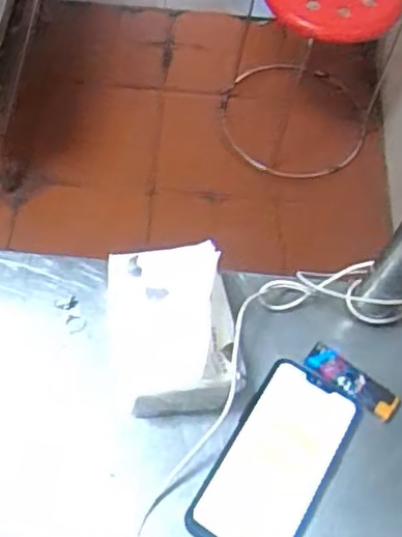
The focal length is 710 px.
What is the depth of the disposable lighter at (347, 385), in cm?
59.0
